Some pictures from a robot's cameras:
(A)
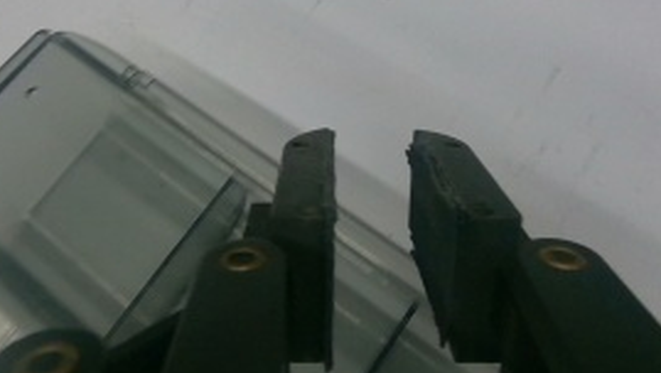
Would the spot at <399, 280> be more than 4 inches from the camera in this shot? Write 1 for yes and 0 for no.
1
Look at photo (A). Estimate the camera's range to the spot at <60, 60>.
7.7 inches
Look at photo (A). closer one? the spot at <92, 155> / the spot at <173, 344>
The spot at <173, 344>
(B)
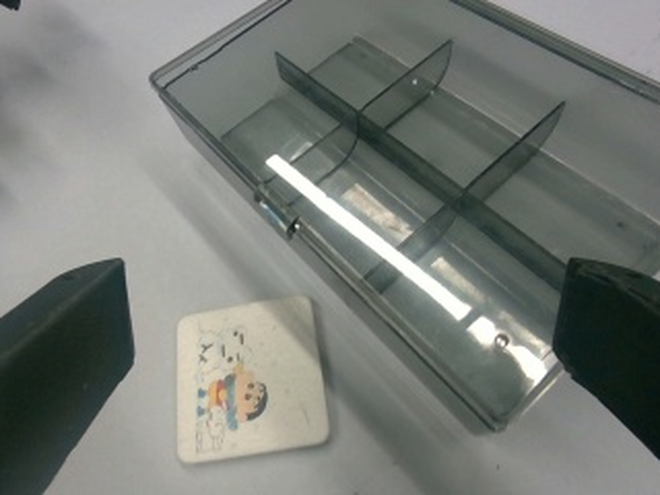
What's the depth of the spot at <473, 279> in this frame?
7.3 inches
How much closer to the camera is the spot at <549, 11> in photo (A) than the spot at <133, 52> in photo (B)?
3.9 inches
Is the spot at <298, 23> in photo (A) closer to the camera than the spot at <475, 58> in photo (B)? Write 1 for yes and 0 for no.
1
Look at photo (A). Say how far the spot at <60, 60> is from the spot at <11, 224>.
2.5 inches
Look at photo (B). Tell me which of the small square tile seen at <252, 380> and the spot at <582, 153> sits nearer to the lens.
The small square tile seen at <252, 380>
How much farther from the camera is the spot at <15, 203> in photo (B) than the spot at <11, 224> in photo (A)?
2.1 inches
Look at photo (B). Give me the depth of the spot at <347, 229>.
7.9 inches
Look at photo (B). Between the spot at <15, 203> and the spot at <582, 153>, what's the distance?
11.3 inches
